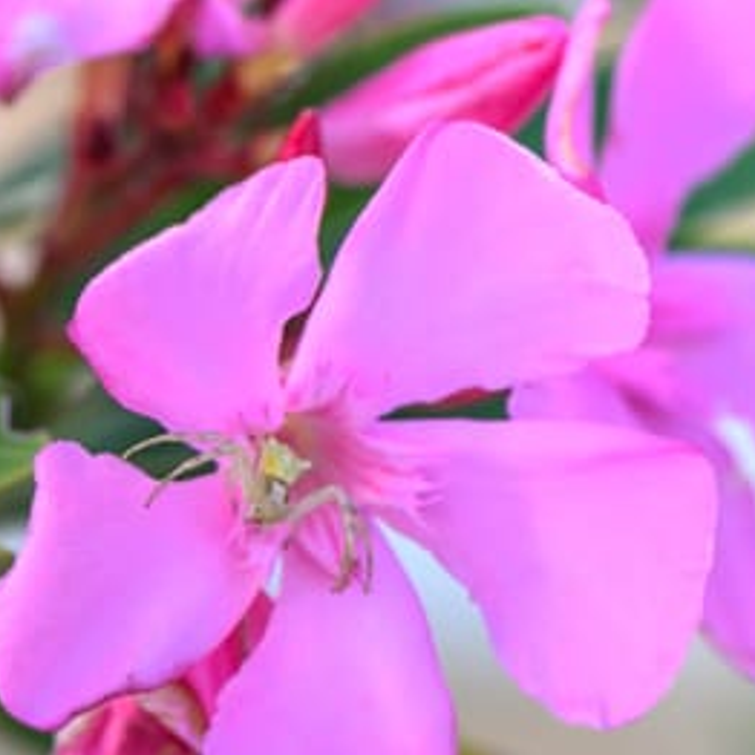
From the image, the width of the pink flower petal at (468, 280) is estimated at twenty-two millimetres.
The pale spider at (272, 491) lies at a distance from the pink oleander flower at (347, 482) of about nine millimetres.
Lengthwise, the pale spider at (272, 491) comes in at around fifteen millimetres.
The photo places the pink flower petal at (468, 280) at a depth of one hundred ninety millimetres.
